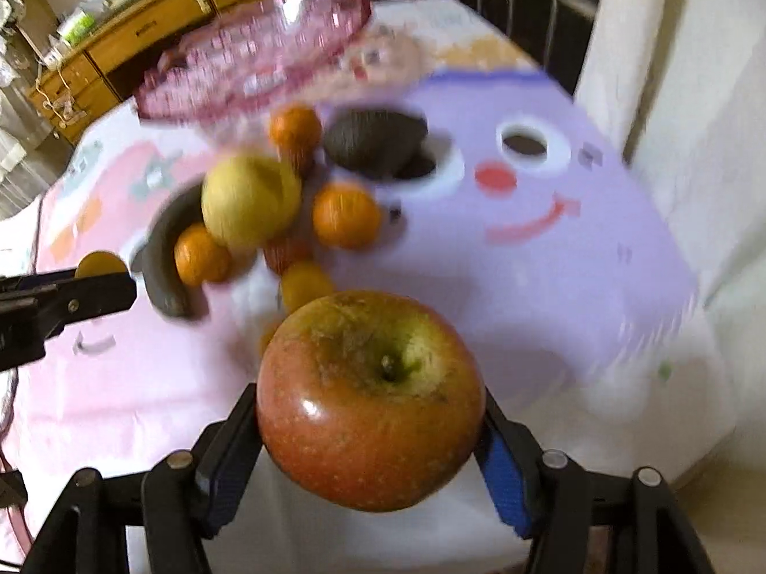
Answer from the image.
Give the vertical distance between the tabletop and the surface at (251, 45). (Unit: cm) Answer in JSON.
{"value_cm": 2.5}
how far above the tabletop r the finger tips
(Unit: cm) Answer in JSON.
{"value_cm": 7.2}
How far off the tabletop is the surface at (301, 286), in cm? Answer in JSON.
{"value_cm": 2.8}
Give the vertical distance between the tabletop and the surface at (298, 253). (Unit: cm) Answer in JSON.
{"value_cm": 2.3}
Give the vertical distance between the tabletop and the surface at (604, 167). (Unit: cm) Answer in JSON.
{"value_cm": 0.0}
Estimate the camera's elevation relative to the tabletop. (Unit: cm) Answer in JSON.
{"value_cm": 20.4}
